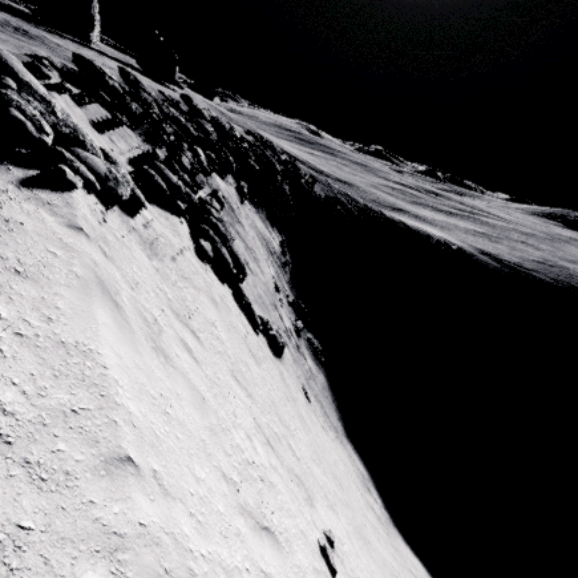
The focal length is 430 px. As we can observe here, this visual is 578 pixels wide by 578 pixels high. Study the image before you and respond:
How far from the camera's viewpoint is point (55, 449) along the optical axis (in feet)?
11.2

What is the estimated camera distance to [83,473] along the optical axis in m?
3.45

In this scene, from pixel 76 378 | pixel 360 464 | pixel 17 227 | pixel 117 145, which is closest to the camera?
pixel 76 378

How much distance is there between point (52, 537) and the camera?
2.90 m

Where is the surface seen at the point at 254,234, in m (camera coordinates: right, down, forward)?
(-1.98, -2.93, 22.93)

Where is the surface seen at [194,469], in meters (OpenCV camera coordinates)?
(-1.21, 2.28, 5.23)

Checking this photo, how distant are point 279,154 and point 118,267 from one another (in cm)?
3039

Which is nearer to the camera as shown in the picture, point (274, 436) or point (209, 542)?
point (209, 542)

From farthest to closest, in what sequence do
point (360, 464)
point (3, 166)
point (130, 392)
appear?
point (360, 464) > point (3, 166) > point (130, 392)

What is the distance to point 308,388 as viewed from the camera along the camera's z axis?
19271mm

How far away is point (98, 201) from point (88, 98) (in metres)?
7.69

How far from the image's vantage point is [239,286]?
1567 centimetres

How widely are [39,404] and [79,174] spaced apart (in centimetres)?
575

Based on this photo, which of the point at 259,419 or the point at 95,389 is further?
the point at 259,419

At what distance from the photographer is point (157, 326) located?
7219 mm

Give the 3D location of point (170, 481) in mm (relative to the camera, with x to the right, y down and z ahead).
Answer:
(-1291, 2079, 4445)

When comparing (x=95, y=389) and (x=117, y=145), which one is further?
(x=117, y=145)

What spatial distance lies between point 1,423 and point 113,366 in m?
1.57

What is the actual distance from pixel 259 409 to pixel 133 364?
5852mm

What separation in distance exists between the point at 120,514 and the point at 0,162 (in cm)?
605

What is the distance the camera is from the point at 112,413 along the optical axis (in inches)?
165

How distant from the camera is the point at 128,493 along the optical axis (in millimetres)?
3636

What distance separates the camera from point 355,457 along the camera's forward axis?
2080 cm
